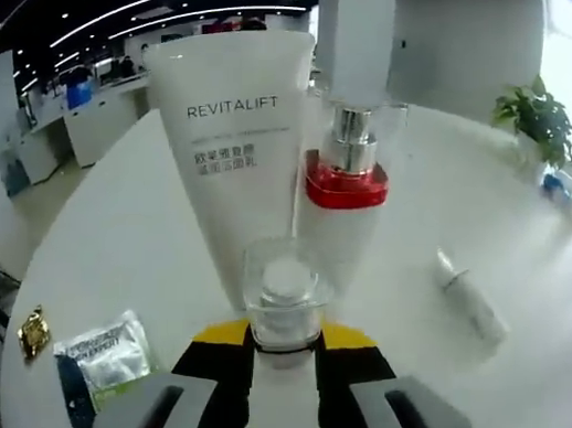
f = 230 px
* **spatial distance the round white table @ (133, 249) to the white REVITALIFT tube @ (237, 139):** 22 centimeters.
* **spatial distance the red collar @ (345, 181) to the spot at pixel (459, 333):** 19 centimeters.
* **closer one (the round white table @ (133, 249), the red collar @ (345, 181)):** The red collar.
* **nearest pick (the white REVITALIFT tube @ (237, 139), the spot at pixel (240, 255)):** The white REVITALIFT tube @ (237, 139).
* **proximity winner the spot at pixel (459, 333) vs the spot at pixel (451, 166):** The spot at pixel (459, 333).
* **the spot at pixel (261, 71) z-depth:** 7 centimeters.
